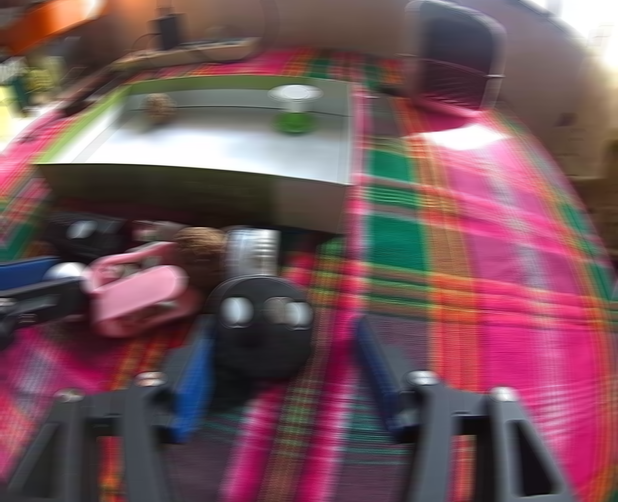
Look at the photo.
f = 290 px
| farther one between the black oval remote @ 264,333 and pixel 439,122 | pixel 439,122 |
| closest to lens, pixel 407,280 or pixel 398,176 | pixel 407,280 |
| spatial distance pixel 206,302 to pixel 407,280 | 4 inches |
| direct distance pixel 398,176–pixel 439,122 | 5 inches |
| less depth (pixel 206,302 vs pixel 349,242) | pixel 206,302 |
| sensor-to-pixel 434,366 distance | 5 inches |
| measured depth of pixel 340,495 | 3 inches |
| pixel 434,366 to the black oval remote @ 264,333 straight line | 3 inches |
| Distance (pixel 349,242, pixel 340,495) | 5 inches |
